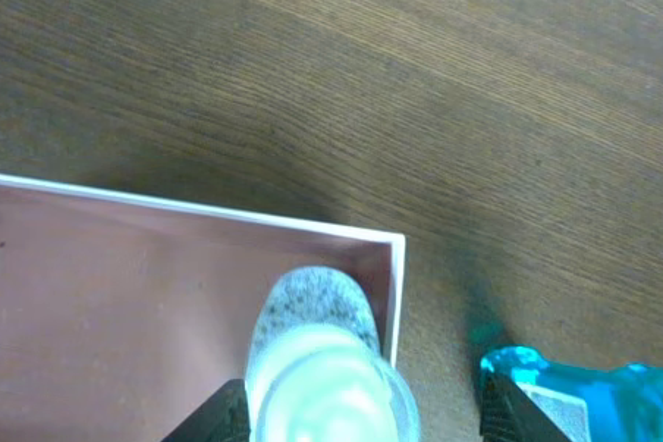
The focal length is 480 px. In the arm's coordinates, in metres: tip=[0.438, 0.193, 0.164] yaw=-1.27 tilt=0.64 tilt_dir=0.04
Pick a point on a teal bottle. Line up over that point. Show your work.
Teal bottle: pixel (613, 410)
Where the gripper would land: (345, 405)
Offset right in the picture ≈ 0.108 m
Offset up in the picture ≈ -0.015 m
Picture right, in the arm's axes = (cos(yaw), sin(yaw)) = (cos(-1.27), sin(-1.27)) = (0.296, -0.955)
Picture up, in the arm's axes = (-sin(yaw), cos(yaw)) = (0.955, 0.296)
Move = offset right × picture right + offset up × picture up = 0.108 × (0.296, -0.955) + (-0.015) × (0.955, 0.296) = (0.018, -0.108) m
Goal = tip + move = (0.438, 0.193) + (0.018, -0.108) = (0.456, 0.085) m
Length of the move = √(0.018² + (-0.108)²) = 0.109 m
Lined up already (within 0.02 m)? 0.109 ≥ 0.02, so no
